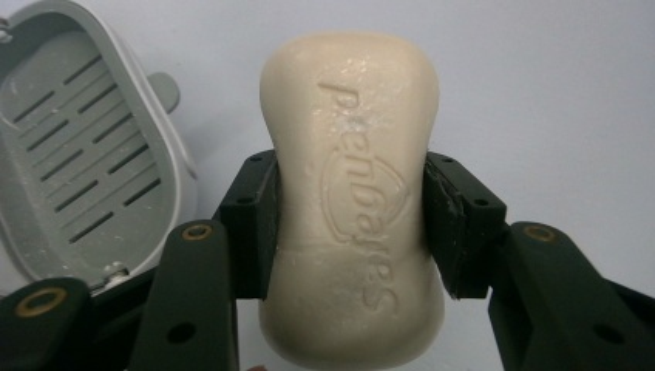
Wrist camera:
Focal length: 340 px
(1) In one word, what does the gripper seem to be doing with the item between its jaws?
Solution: Holding
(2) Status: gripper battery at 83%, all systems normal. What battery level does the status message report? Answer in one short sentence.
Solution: The battery level is 83%.
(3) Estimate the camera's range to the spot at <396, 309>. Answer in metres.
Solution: 0.075 m
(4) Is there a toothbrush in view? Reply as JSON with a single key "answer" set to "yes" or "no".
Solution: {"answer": "no"}
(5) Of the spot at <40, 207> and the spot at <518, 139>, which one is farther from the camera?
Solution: The spot at <518, 139>
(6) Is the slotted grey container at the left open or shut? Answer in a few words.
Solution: It is open.
